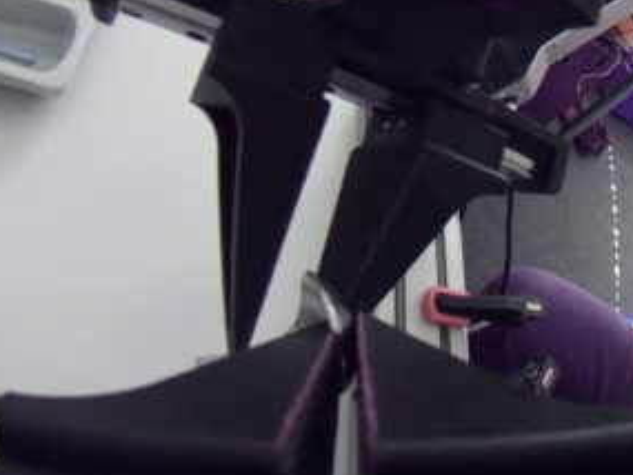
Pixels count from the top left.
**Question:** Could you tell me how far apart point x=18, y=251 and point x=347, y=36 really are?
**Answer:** Around 28.5 centimeters, point to point.

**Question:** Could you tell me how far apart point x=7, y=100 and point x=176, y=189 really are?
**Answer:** Around 15.9 centimeters, point to point.

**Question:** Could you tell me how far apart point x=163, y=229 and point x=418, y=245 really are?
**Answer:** Around 25.6 centimeters, point to point.

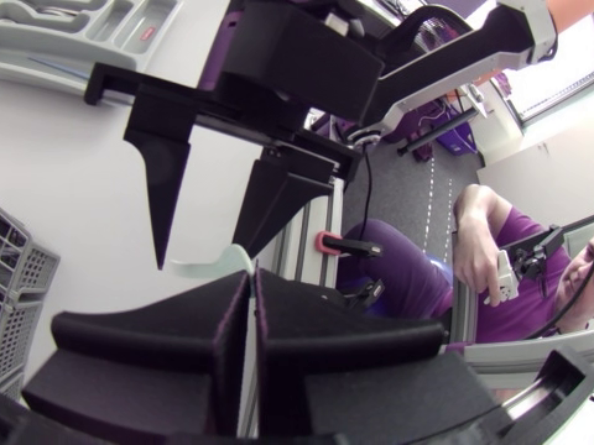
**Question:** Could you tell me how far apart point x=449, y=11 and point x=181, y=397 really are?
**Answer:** Around 93.4 centimeters, point to point.

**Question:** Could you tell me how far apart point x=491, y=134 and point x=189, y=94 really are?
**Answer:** Around 380.2 centimeters, point to point.

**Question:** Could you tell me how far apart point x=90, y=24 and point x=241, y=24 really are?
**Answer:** Around 38.9 centimeters, point to point.

